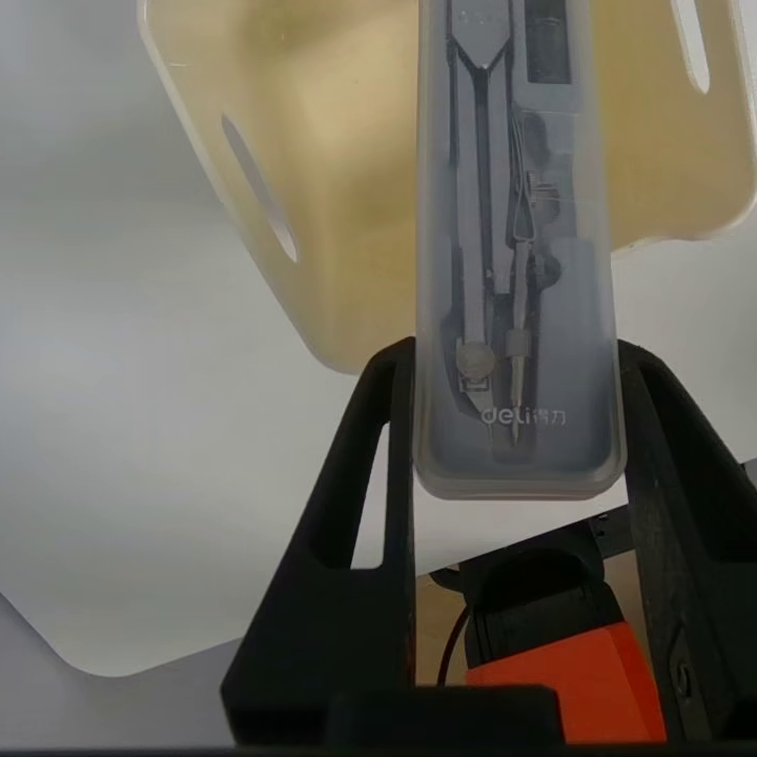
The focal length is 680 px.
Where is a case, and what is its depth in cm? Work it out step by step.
Pixel: (513, 210)
Endpoints: (417, 249), (610, 249)
Apparent span = 610 - 417 = 193 px
Actual span: about 3.3 cm
Distance = focal length * actual span / apparent span = 680 * 3.3 / 193 = 11.6 cm
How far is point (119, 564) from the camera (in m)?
0.356
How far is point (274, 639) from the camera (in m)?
0.072
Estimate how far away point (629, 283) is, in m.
0.306
